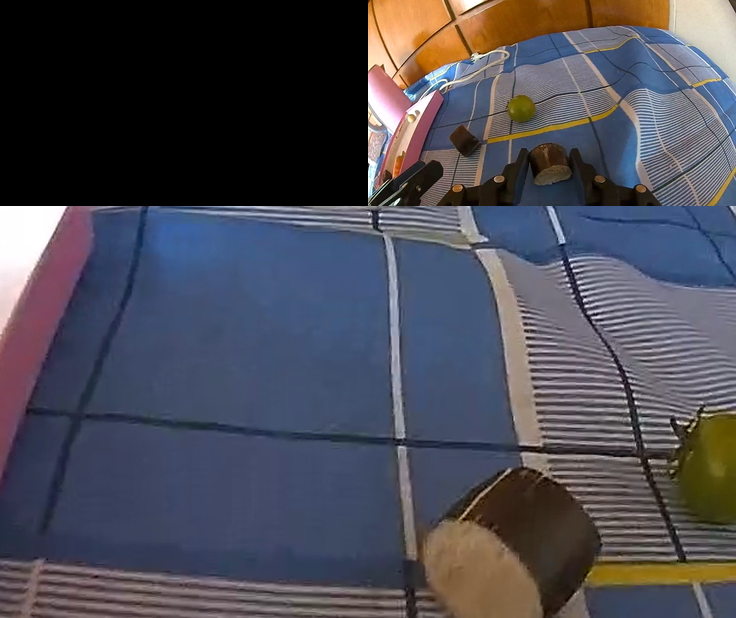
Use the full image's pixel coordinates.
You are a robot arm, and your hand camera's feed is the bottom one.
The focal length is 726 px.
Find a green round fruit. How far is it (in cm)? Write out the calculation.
Location: (730, 469)
Opposite edges: (723, 526), (729, 409)
Size in the image = sqrt((729 - 723)**2 + (526 - 409)**2) = 117 px
True size ~ 3.4 cm
Depth = focal length * true size / size in the image = 726 * 3.4 / 117 = 21.1 cm
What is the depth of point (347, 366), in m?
0.223
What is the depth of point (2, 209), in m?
0.216
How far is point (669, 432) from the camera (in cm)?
23.0
